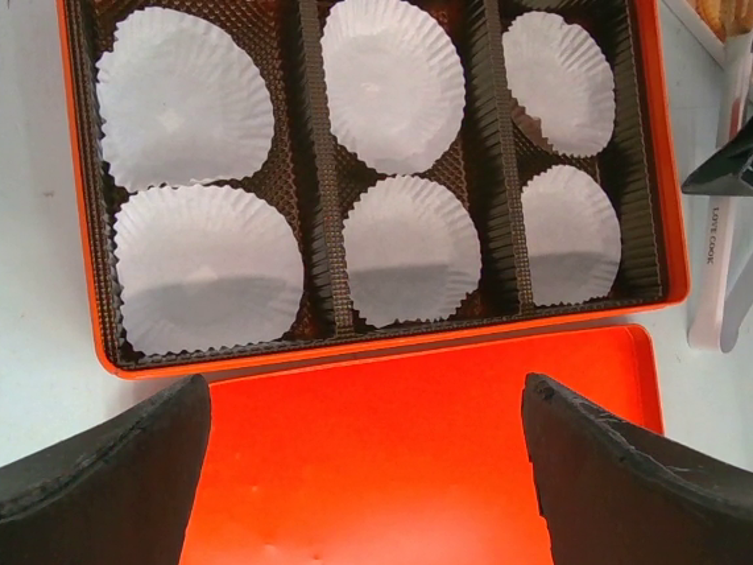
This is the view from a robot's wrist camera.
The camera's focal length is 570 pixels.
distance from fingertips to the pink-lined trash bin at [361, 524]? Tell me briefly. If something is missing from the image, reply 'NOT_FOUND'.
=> NOT_FOUND
